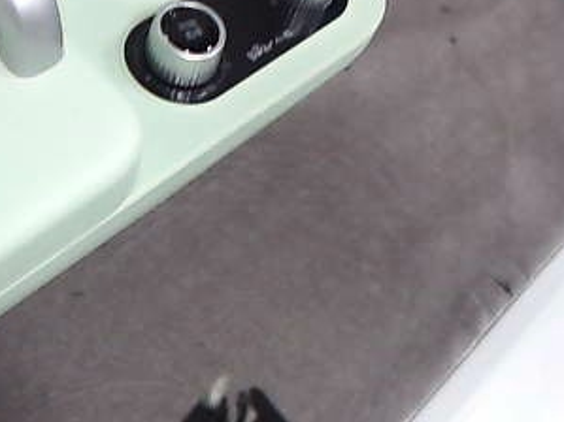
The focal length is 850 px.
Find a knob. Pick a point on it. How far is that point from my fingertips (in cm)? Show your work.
Where the fingertips would meet: at (239, 419), depth ≈ 12.3 cm
Knob: at (187, 34), depth ≈ 37.4 cm
Ahead = object depth - fingertip depth = 37.4 - 12.3 = 25.1 cm
Right of the fingertips ≈ -2.1 cm
Down from the fingertips ≈ -10.8 cm
Total distance = √(ahead² + right² + down²) = √(25.1² + (-2.1)² + (-10.8)²) = 27.4 cm
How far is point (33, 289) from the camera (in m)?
0.332
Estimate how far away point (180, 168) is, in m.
0.361
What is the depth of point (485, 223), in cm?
46.3
